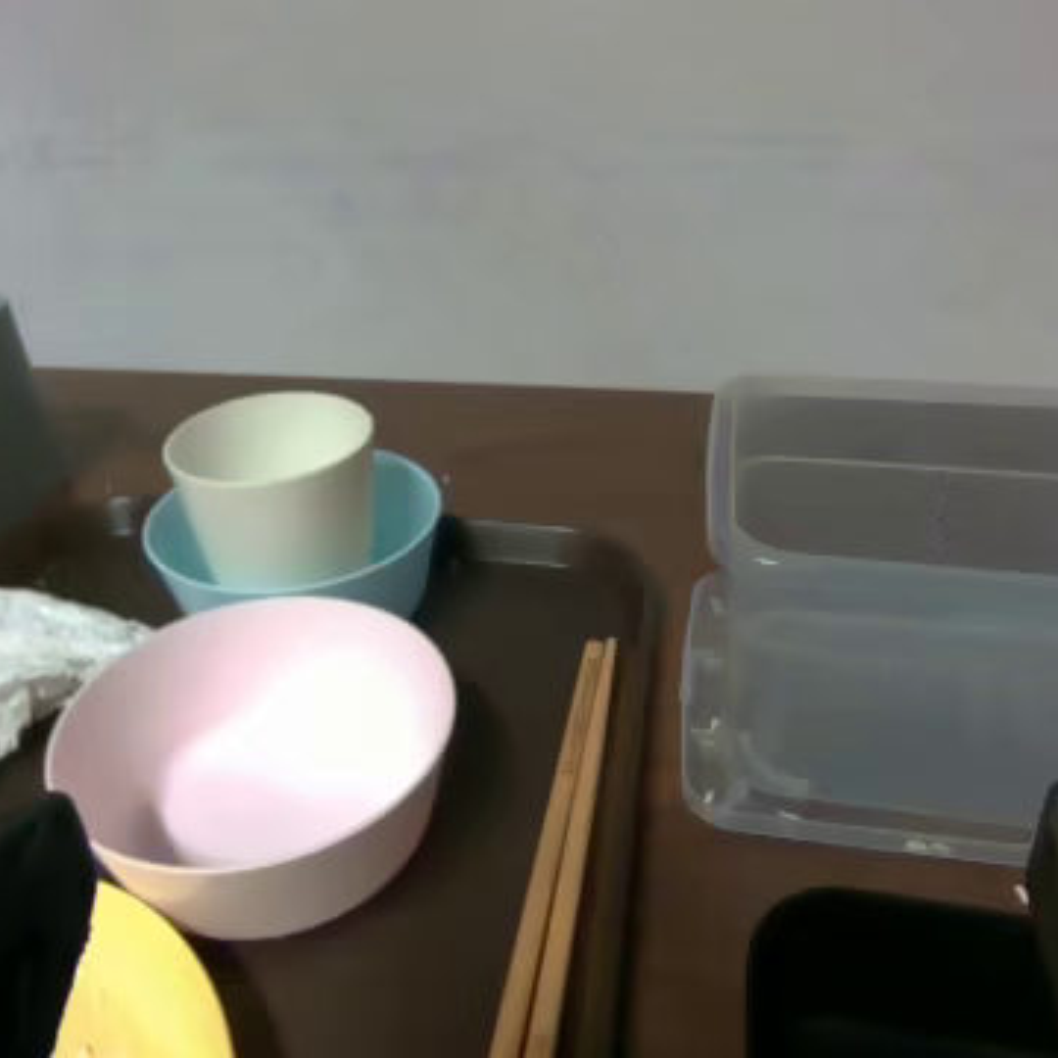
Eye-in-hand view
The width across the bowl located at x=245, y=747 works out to 5 inches.
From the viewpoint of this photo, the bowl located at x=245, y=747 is 13 inches away.
